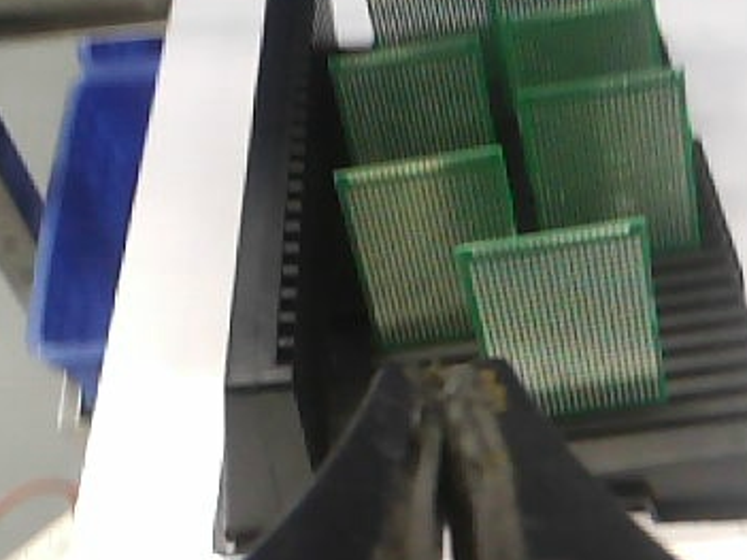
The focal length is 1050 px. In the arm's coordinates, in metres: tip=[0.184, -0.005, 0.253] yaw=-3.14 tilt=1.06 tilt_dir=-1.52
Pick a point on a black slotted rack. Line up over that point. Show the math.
Black slotted rack: at (279, 371)
Going straight down, the gripper lands: below the picture
Gap right in the picture: about -0.052 m
Gap up in the picture: about 0.101 m
Picture right, in the arm's axes = (cos(yaw), sin(yaw)) = (cos(-3.14), sin(-3.14)) = (-1.000, -0.002)
Picture up, in the arm's axes = (-sin(yaw), cos(yaw)) = (0.002, -1.000)
Move = gap right * picture right + gap up * picture up = -0.052 * (-1.000, -0.002) + 0.101 * (0.002, -1.000) = (0.052, -0.101) m
Target = tip + move = (0.184, -0.005) + (0.052, -0.101) = (0.236, -0.106) m
Length of the move = sqrt(0.052^2 + (-0.101)^2) = 0.114 m
Already lined up (within 0.02 m)? 0.114 >= 0.02, so no
